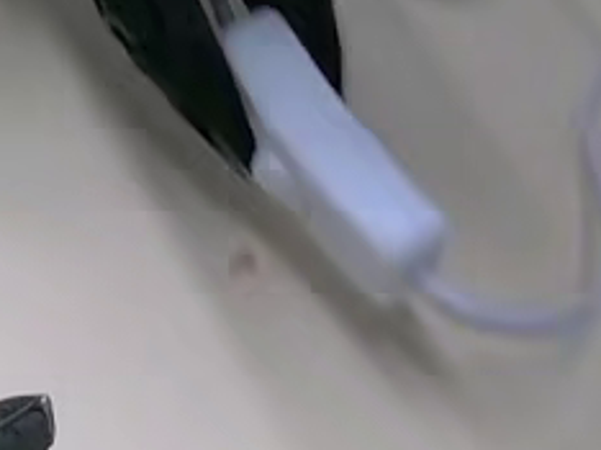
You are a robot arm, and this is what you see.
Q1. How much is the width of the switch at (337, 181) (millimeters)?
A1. 22mm

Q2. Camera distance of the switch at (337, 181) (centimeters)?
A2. 19.3cm

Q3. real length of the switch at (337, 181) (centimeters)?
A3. 6.2cm

